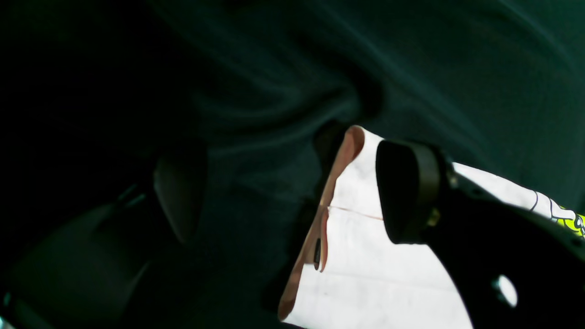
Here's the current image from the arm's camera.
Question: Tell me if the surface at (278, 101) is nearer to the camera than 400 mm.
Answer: yes

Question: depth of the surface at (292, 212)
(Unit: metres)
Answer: Close to 0.213 m.

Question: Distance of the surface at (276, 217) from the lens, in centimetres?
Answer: Approximately 21.0 cm.

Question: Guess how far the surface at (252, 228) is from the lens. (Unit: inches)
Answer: Its depth is about 8.1 in.

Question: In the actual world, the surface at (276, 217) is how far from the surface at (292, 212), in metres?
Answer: ~0.014 m

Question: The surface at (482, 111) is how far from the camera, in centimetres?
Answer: About 25.2 cm.

